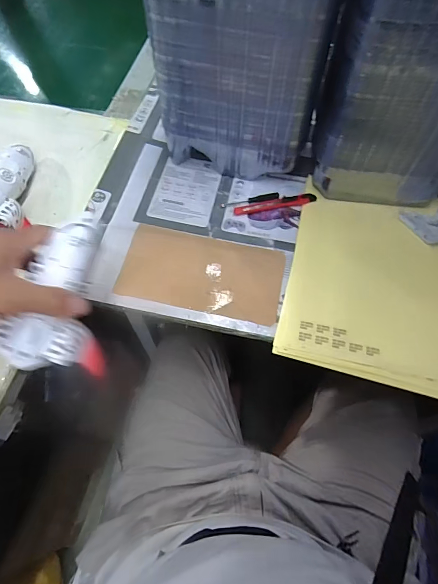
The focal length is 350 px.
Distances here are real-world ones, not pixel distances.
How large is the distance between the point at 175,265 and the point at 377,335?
0.876 ft

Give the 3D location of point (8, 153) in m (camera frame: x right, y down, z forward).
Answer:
(-0.288, -0.189, 0.482)

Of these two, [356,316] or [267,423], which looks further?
[267,423]

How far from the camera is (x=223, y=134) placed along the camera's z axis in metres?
0.48

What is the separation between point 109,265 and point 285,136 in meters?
0.28

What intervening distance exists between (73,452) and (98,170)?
2.133 feet

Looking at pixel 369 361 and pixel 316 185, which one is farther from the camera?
pixel 316 185

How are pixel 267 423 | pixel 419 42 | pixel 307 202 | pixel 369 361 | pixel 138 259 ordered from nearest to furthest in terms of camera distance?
pixel 419 42
pixel 369 361
pixel 138 259
pixel 307 202
pixel 267 423

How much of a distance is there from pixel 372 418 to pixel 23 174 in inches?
24.96

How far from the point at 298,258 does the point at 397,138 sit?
0.18 metres

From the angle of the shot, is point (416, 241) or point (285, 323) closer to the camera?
point (285, 323)

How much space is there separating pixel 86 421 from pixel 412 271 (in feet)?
2.52

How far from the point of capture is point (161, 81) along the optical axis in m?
0.44

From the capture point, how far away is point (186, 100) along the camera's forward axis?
17.68 inches

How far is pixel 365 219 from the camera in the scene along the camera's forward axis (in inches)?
19.90

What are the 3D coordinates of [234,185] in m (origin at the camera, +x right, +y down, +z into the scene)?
(0.024, -0.163, 0.539)

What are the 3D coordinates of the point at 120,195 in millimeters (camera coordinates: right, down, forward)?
(-145, -142, 517)

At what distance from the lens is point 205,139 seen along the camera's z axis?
499mm

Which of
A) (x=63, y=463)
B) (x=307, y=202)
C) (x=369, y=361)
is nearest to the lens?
(x=369, y=361)

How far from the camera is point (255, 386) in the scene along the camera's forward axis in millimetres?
1049

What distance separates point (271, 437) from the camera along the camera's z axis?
1.03m

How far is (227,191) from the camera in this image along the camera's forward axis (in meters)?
0.53

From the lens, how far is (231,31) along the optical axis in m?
0.37
